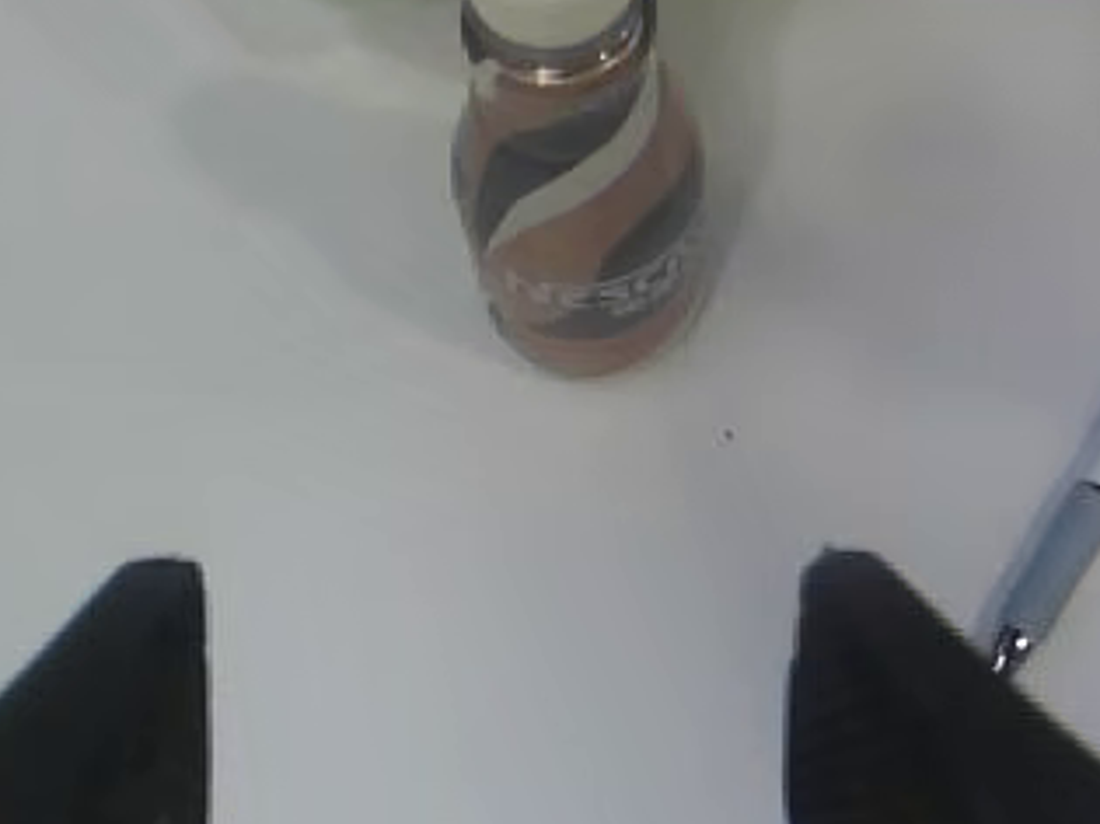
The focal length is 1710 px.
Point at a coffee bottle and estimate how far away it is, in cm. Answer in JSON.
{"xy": [574, 141], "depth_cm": 33.8}
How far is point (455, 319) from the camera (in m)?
0.451
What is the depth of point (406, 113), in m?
0.478
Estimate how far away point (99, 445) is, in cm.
44.7
